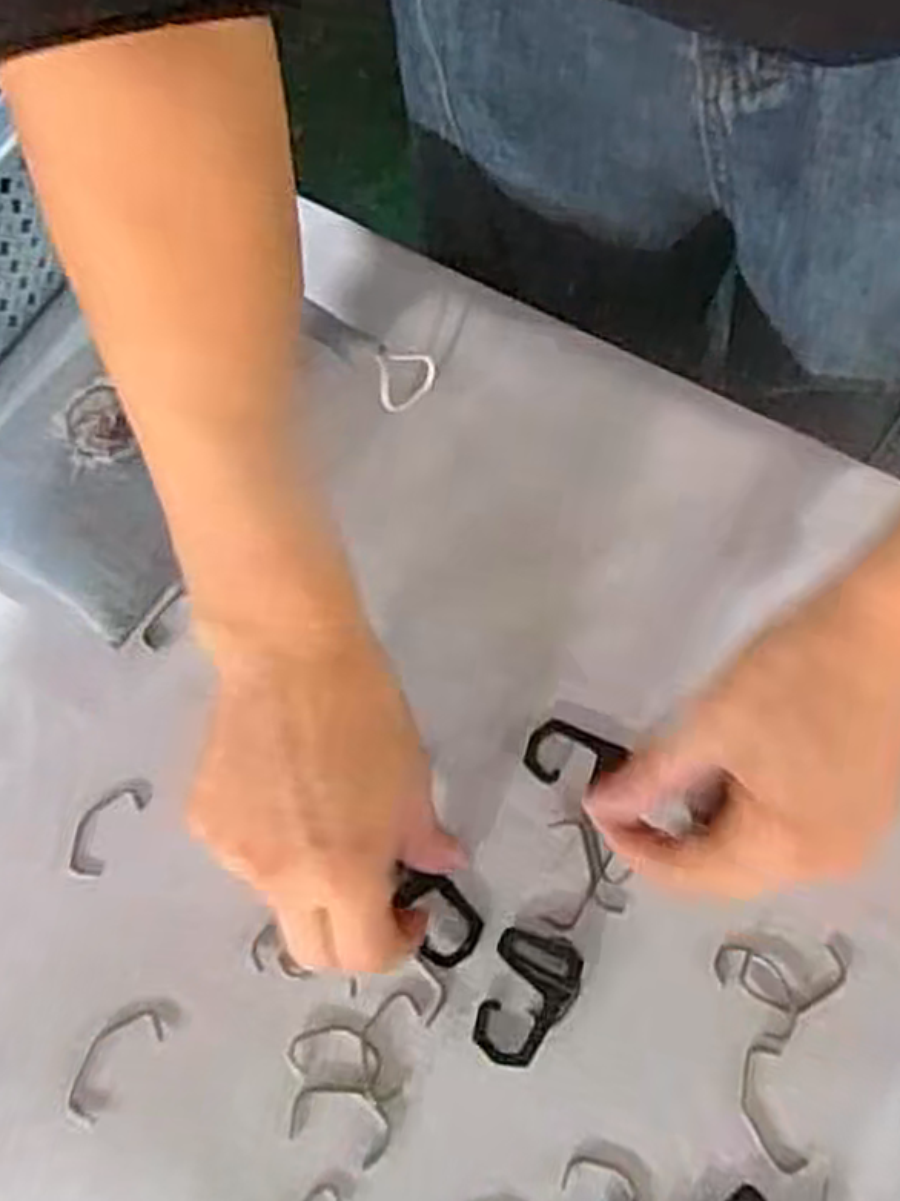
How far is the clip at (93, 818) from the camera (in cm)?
40.7
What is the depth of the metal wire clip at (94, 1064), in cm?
37.0
